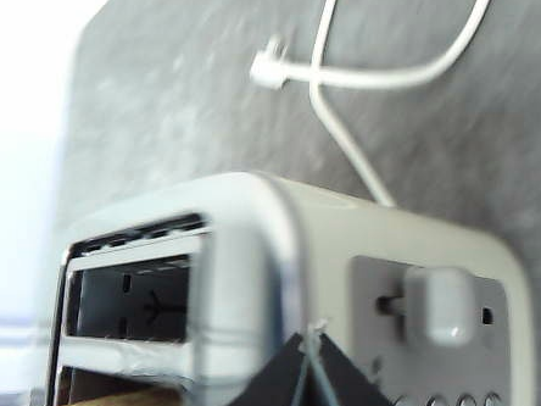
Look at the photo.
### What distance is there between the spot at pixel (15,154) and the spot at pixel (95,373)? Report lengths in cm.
~97.4 cm

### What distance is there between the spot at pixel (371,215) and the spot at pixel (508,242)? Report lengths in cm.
~13.2 cm

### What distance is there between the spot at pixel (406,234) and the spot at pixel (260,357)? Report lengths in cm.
~8.2 cm

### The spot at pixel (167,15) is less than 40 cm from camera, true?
Nope

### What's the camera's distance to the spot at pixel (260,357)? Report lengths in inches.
Roughly 7.2 in.

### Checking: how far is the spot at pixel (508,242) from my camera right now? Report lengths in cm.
I'd estimate 30.5 cm.

